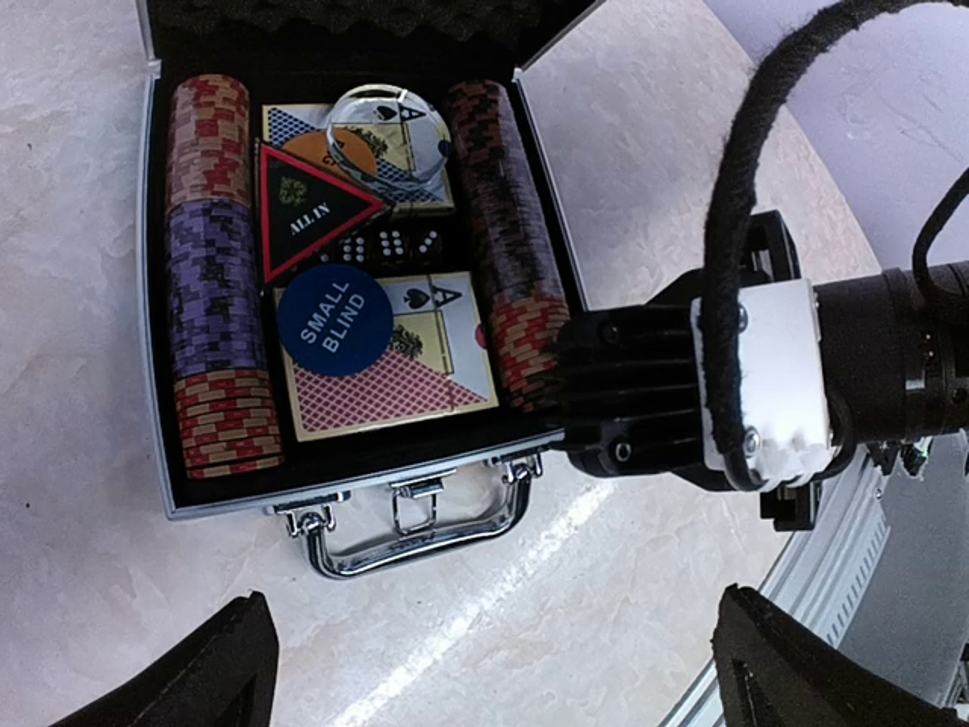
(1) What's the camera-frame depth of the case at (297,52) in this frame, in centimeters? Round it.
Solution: It's about 22 centimeters away.
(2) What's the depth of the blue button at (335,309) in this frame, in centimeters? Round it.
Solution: It's about 21 centimeters away.
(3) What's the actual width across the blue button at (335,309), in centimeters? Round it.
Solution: About 5 centimeters across.
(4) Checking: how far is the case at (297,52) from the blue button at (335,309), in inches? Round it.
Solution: The distance is about 5 inches.
